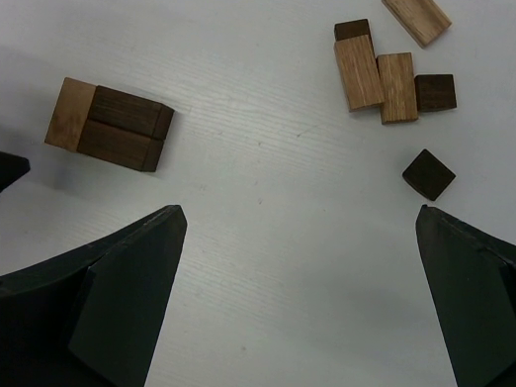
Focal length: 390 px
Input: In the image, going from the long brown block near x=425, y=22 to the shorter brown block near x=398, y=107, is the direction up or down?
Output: down
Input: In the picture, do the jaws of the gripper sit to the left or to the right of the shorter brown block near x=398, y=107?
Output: left
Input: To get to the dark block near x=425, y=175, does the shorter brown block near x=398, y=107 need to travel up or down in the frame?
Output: down
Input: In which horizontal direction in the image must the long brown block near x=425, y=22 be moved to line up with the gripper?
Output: left
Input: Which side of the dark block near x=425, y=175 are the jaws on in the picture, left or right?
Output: left
